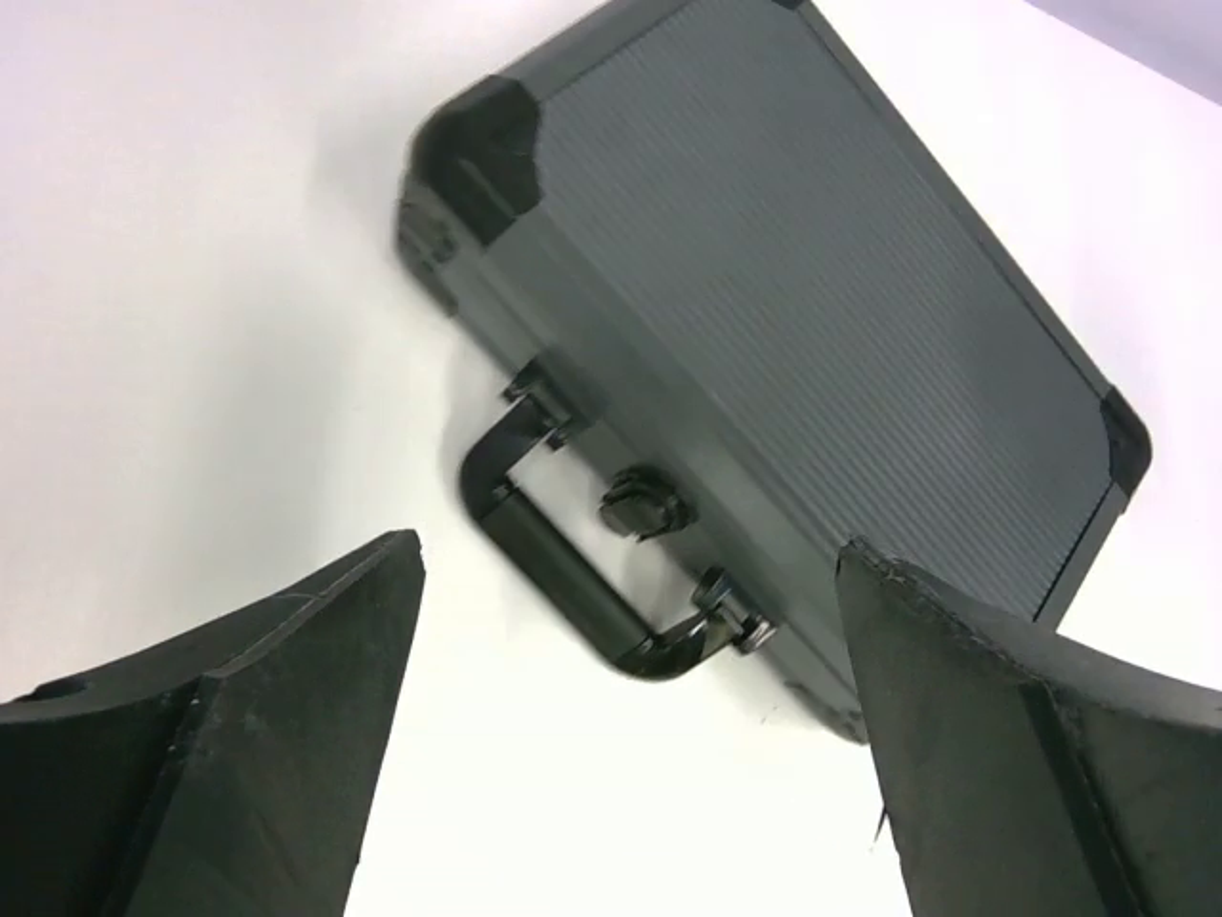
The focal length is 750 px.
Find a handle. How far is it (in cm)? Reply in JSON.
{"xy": [503, 511], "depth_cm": 31.8}
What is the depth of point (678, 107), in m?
0.30
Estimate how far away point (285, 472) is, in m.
0.31
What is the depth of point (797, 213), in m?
0.31
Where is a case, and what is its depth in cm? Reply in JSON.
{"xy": [736, 291], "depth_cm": 29.3}
